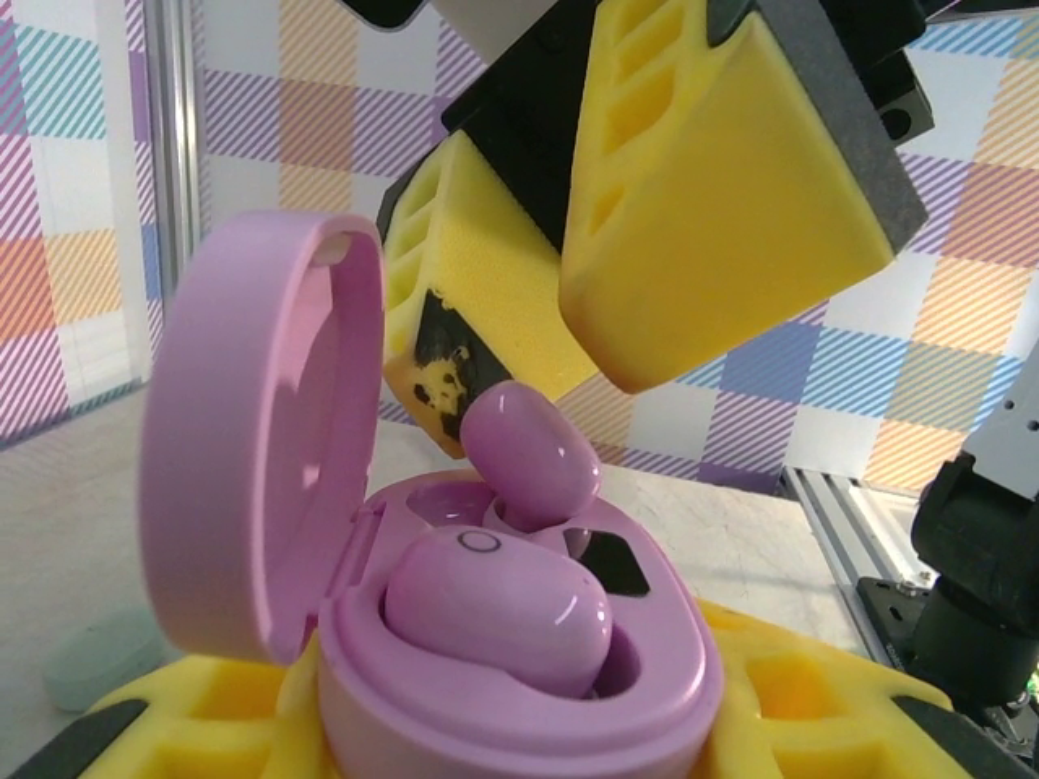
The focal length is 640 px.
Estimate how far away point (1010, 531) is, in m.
0.344
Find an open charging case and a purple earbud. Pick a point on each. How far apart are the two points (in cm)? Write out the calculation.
Open charging case: at (520, 690), depth ≈ 5.1 cm
Purple earbud: at (528, 447), depth ≈ 8.1 cm
Difference across the image ≈ 1.7 cm
Depth difference = 8.1 - 5.1 = 3.0 cm
Straight-line distance = √(difference across the image² + depth difference²) = √(1.7² + 3.0²) = 3.4 cm
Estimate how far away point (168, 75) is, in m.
0.678
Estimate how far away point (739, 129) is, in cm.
6.4
